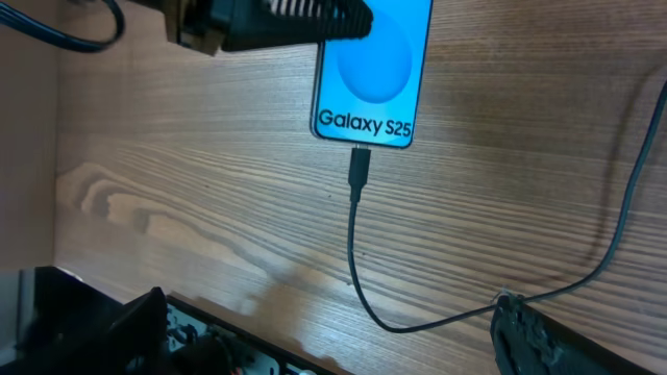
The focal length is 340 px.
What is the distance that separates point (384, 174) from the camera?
0.350 metres

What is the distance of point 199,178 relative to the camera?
49.0 cm

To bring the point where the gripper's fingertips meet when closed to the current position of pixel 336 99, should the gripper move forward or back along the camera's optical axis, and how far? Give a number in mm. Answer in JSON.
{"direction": "forward", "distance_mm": 98}

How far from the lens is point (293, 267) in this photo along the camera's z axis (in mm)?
411

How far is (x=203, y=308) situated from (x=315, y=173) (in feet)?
0.905

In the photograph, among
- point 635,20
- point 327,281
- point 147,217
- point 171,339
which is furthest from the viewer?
point 147,217

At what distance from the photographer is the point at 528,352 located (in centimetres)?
7.9

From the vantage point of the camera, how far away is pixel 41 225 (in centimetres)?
70.8

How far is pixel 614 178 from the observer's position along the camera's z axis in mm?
258

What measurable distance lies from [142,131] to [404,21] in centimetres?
50.5

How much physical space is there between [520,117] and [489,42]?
0.073 m

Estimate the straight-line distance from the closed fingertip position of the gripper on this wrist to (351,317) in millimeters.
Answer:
301

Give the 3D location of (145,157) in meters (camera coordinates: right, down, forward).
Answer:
(-0.304, -0.047, 0.554)

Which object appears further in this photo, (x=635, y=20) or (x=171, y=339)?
(x=171, y=339)

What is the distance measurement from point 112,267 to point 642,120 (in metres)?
0.754

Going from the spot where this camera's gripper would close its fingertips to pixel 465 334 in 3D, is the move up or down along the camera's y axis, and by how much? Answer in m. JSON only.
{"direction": "down", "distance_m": 0.104}

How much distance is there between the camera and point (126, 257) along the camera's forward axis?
58.9cm

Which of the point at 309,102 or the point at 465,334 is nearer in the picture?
the point at 465,334

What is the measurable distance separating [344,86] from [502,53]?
184 millimetres

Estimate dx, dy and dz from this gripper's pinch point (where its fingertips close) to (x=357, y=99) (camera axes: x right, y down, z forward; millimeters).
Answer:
(16, -86, 102)

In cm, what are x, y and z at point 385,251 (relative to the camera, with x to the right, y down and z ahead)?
(5.7, 6.8, 35.2)

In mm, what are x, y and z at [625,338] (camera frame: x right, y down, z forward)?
(227, 116, 257)

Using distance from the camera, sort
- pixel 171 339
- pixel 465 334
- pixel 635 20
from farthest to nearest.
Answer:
1. pixel 171 339
2. pixel 465 334
3. pixel 635 20

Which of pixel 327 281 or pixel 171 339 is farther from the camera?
pixel 171 339

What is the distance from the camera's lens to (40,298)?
5.213 feet

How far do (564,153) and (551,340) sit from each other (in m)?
0.256

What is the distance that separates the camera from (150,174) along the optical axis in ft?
1.799
